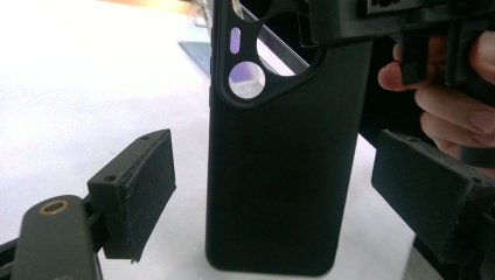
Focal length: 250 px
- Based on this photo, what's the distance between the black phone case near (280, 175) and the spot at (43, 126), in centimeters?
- around 18.3cm
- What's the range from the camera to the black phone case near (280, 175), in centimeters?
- around 13.6cm
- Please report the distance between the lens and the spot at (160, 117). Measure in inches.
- around 10.1in
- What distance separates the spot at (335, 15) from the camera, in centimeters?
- around 10.2cm
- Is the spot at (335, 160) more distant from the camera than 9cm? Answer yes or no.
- yes
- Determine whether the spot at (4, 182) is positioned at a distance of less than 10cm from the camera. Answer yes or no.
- no
